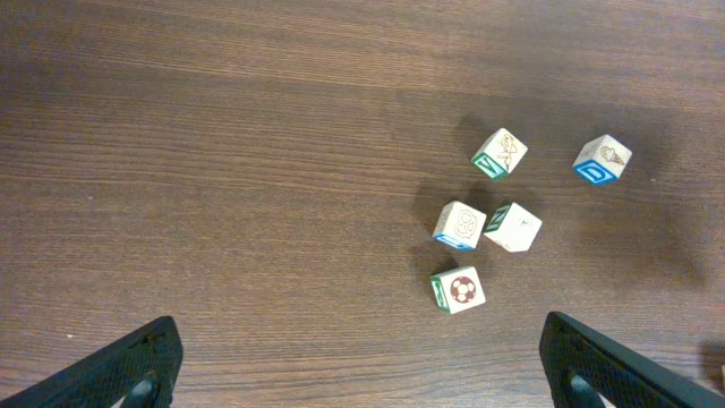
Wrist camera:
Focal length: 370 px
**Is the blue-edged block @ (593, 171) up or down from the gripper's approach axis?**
Down

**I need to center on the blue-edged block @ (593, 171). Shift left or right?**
Right

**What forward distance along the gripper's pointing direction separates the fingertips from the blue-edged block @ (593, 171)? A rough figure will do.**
25 cm

